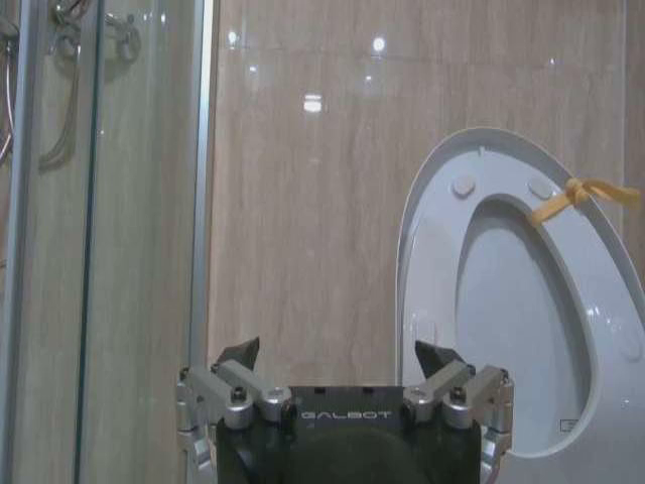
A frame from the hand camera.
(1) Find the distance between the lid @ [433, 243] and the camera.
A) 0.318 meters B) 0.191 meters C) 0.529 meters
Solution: C) 0.529 meters
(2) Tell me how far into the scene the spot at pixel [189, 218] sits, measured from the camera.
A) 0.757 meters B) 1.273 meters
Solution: A) 0.757 meters
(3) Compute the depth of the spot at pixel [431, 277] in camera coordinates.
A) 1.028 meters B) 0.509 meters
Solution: B) 0.509 meters
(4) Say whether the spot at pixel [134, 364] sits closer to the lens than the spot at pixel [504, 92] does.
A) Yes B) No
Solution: A) Yes
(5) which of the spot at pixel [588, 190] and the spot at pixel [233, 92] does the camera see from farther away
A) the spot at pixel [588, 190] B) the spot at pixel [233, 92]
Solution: B) the spot at pixel [233, 92]
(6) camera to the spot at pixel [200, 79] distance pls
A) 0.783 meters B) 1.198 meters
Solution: A) 0.783 meters
